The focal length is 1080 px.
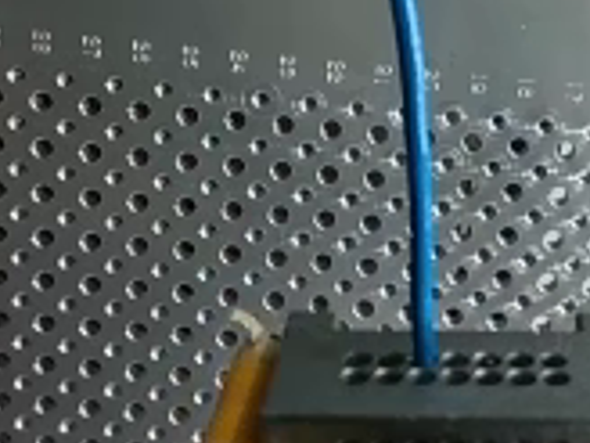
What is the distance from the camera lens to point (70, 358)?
0.504 metres

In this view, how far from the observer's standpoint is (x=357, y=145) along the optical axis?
1.502ft

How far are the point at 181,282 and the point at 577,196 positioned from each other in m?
0.177

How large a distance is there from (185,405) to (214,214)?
0.093 metres

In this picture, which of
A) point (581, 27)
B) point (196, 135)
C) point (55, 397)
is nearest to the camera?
point (581, 27)

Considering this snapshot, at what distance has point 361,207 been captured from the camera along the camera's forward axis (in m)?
0.466

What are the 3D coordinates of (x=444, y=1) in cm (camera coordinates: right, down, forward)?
(6.0, -8.9, 43.5)

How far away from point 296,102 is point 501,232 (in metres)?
0.105

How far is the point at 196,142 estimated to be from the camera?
46.6 cm

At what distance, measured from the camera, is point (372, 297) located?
0.479 meters

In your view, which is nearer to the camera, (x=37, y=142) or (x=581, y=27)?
(x=581, y=27)

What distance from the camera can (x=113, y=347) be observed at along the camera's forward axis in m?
0.503

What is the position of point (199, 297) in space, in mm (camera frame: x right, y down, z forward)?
(-41, 33, 488)

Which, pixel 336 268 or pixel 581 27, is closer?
pixel 581 27

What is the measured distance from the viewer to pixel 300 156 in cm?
46.2

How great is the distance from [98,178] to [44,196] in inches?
1.05

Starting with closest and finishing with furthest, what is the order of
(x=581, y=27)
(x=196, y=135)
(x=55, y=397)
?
(x=581, y=27) < (x=196, y=135) < (x=55, y=397)

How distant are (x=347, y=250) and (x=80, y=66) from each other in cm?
13.4

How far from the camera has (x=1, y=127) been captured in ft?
1.555

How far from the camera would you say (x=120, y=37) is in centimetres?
45.6

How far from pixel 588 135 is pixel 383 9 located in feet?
0.331

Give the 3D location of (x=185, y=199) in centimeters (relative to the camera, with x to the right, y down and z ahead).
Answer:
(-4.7, -0.9, 47.7)
